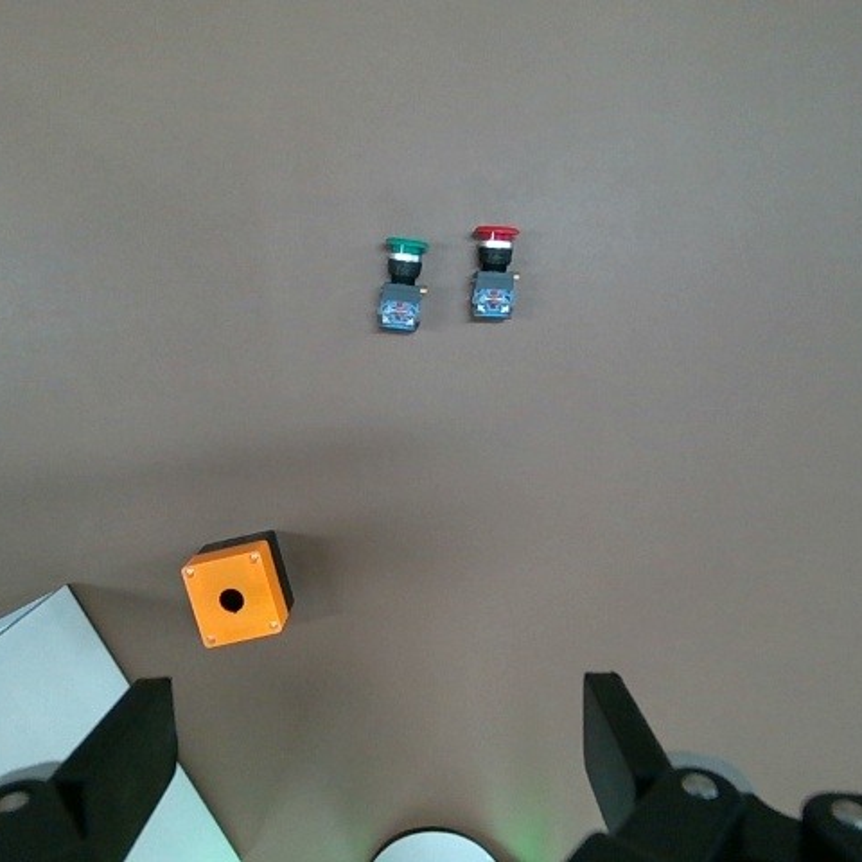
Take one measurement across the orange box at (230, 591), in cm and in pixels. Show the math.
Actual size: about 8.5 cm
Opposite edges: (190, 602), (286, 578)
Size in pixels = sqrt((286 - 190)^2 + (602 - 578)^2) = 99 px
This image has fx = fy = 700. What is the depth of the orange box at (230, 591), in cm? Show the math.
Distance from the camera = focal length * actual size / size in pixels = 700 * 8.5 / 99 = 60.1 cm
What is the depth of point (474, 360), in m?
0.637
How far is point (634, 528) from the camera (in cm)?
66.4
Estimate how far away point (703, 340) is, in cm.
63.3
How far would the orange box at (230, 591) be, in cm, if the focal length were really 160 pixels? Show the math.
Distance from the camera = focal length * actual size / size in pixels = 160 * 8.5 / 99 = 13.7 cm
